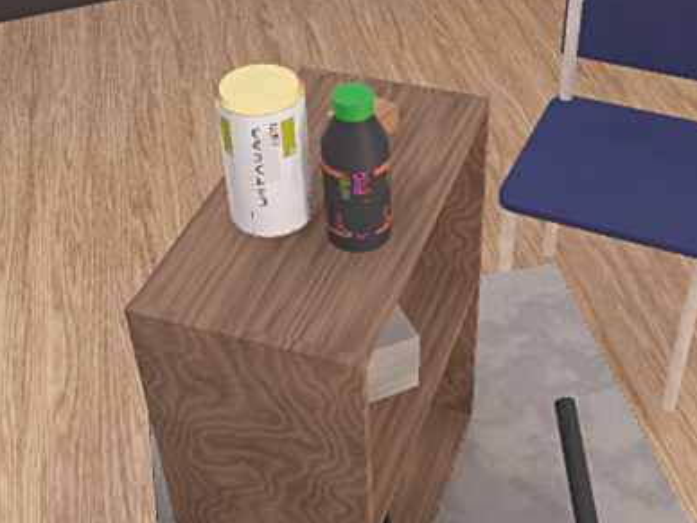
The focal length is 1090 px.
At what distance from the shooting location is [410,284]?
1.12m

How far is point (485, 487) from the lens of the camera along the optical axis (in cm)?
120.5

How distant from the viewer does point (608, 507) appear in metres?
1.18

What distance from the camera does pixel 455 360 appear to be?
4.002 ft

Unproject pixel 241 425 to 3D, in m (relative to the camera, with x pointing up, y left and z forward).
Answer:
(-0.126, 0.082, 0.842)

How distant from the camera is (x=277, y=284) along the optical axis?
0.81m

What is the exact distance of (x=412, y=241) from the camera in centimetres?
84.5

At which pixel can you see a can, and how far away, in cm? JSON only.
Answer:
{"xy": [264, 150], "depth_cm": 79.4}

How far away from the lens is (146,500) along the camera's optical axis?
2194 mm

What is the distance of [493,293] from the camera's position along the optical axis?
1435 millimetres

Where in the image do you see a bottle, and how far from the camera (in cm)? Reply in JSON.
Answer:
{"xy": [356, 173], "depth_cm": 78.6}
